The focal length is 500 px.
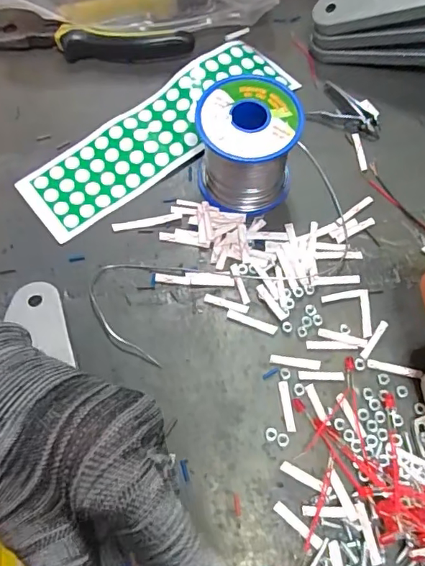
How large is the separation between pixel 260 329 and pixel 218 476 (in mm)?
92

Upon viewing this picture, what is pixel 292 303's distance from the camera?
1.047ft

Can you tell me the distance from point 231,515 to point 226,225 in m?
0.182

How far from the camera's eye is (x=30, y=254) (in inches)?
13.36

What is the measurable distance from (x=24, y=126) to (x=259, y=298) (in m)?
0.222

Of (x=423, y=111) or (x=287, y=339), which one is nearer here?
(x=287, y=339)

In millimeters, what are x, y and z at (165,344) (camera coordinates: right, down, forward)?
(-28, 38, 306)

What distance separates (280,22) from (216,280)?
0.249 metres

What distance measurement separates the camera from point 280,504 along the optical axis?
10.69 inches

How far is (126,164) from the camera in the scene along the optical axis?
363 mm

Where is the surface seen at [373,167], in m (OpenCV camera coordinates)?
(0.120, -0.084, 0.365)

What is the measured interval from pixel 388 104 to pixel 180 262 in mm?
217

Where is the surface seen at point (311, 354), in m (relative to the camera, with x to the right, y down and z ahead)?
(0.062, 0.045, 0.307)

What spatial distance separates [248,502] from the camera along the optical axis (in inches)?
10.79

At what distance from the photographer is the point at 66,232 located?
0.345m

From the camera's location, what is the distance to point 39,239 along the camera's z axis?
34.4 cm

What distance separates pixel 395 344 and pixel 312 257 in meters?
0.077

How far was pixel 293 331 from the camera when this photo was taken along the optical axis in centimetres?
31.2

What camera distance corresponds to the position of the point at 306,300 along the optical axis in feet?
1.053
